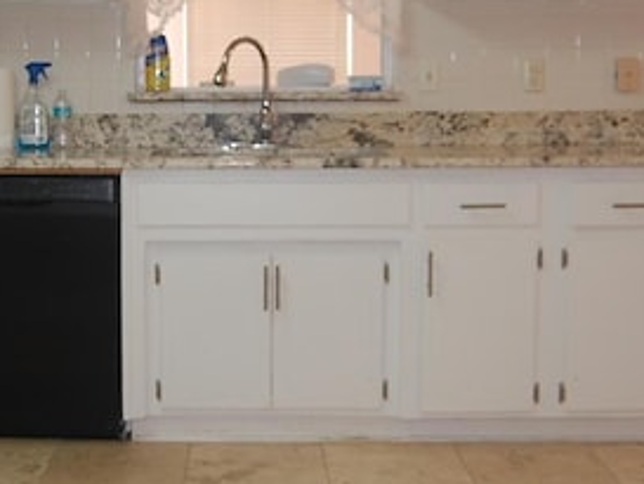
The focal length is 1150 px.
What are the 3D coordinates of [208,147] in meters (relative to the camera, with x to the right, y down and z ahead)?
(-0.40, -0.33, 4.07)

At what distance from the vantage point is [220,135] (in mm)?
4101

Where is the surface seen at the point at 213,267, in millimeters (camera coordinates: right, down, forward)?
(-338, 81, 3590)

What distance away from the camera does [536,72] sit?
13.7 feet

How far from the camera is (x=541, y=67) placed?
419cm

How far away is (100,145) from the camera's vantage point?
4.06 meters

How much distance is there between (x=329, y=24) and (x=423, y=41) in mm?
338

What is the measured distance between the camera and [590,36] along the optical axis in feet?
13.8

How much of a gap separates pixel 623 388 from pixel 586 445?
0.70 feet

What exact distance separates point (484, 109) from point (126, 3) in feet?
4.35

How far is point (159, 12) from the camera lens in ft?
13.3

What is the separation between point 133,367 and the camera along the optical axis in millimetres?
3600

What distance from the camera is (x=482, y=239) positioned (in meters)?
3.66

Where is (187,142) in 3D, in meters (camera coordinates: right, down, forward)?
(-0.48, -0.35, 4.09)

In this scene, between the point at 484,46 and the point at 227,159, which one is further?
the point at 484,46

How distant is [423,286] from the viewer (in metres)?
3.65

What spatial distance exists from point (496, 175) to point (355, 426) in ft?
2.96

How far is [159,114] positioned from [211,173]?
645mm

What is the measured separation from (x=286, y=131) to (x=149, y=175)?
0.73m
